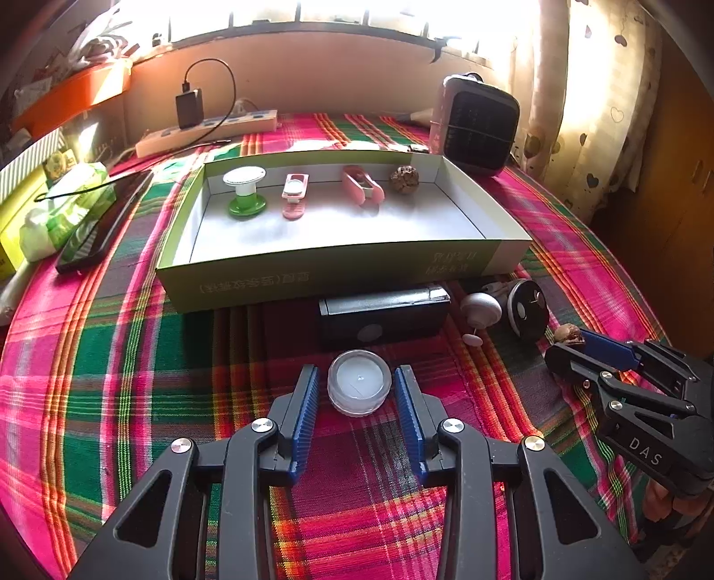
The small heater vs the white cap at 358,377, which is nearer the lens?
The white cap.
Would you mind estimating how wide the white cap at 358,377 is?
~1.1 inches.
